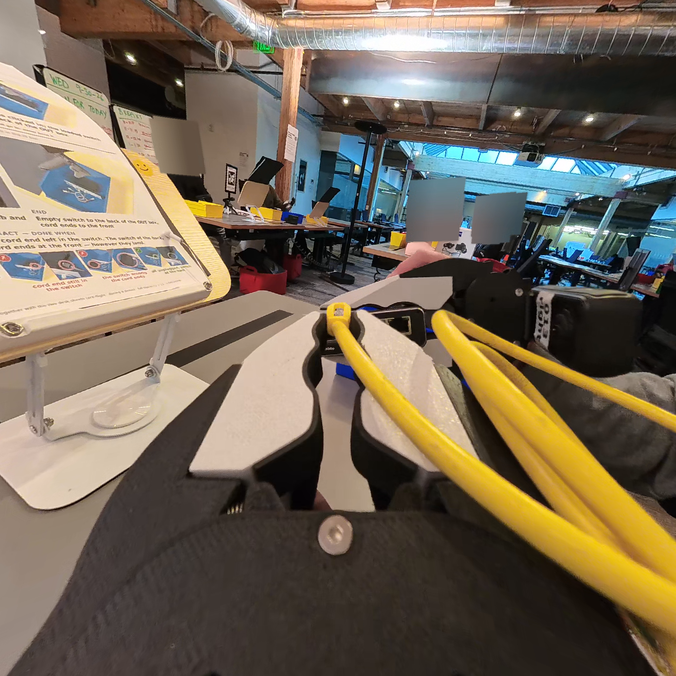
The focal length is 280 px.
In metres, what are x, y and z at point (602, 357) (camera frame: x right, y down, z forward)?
(0.133, 0.010, 0.143)

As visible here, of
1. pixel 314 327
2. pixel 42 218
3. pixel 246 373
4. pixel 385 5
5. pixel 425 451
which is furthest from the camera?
pixel 385 5

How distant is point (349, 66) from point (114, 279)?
5.017 metres

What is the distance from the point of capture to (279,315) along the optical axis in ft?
2.583

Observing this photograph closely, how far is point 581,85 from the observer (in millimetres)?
3063

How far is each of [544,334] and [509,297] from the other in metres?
0.037

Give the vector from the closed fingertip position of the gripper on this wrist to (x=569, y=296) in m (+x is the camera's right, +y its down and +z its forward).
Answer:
(0.129, -0.013, 0.015)

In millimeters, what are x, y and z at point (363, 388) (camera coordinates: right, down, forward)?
(8, 16, 90)

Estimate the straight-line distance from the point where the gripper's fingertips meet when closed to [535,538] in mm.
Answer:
110

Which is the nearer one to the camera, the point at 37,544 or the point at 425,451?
the point at 425,451

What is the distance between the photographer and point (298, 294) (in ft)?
10.808

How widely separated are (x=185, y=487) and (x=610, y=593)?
74mm

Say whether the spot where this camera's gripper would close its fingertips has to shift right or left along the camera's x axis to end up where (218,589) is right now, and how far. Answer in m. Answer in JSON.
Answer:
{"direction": "left", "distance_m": 0.018}

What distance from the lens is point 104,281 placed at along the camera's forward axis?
11.39 inches

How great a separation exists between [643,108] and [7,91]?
4.914 metres

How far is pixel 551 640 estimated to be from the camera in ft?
0.126

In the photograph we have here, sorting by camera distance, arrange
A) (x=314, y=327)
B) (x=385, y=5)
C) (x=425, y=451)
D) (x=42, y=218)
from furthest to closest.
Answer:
1. (x=385, y=5)
2. (x=42, y=218)
3. (x=314, y=327)
4. (x=425, y=451)

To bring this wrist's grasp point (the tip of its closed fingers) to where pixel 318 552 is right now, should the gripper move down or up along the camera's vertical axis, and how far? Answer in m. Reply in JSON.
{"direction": "down", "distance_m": 0.046}

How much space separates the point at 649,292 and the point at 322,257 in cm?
402.6

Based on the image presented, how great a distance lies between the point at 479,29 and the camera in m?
2.746

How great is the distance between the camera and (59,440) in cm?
32.9

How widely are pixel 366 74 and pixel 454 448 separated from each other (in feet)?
16.711

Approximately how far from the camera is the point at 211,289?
0.378m

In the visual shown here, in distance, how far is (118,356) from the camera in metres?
0.496

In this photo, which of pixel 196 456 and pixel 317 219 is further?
pixel 317 219

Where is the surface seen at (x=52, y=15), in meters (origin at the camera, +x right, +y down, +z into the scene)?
(-4.747, -5.355, 4.712)

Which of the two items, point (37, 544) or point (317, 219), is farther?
point (317, 219)
